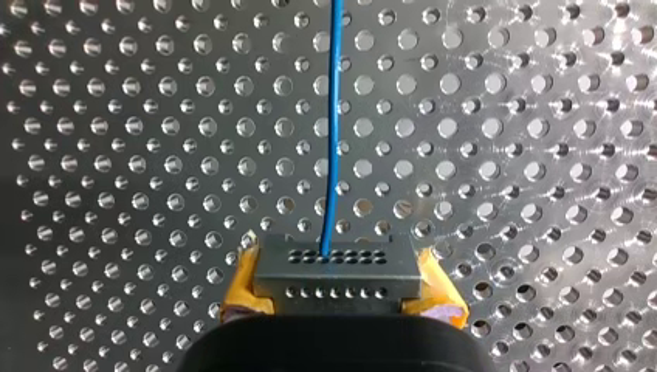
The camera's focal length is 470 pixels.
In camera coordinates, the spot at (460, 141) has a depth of 22.3 centimetres.
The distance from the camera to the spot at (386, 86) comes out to 22.3 centimetres.
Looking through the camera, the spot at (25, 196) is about 26.3 centimetres away.
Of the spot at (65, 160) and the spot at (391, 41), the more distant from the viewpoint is the spot at (65, 160).
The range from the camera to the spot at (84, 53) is 24.2 centimetres.
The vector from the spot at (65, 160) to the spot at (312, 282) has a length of 20.3 centimetres.
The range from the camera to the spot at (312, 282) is 11.4 centimetres.
